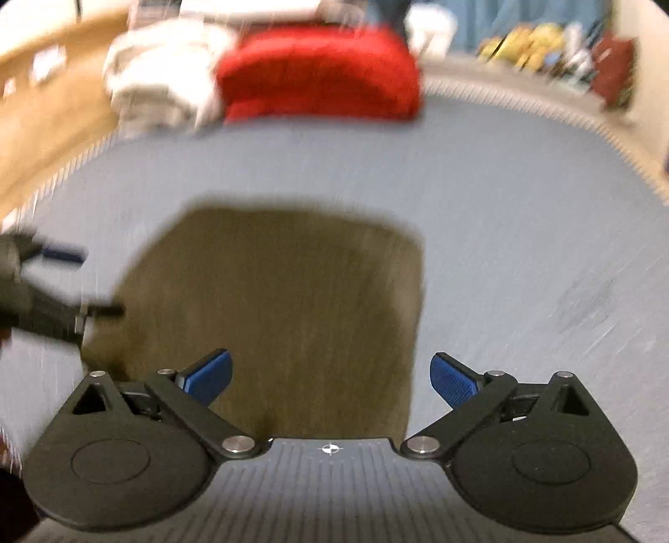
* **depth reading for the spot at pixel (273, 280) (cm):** 28.3
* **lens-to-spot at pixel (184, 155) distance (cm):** 70.5
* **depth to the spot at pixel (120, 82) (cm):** 76.4
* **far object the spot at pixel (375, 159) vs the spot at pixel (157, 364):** spot at pixel (375, 159)
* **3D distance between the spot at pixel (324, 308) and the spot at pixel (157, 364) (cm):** 15.6
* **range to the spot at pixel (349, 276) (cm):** 27.1
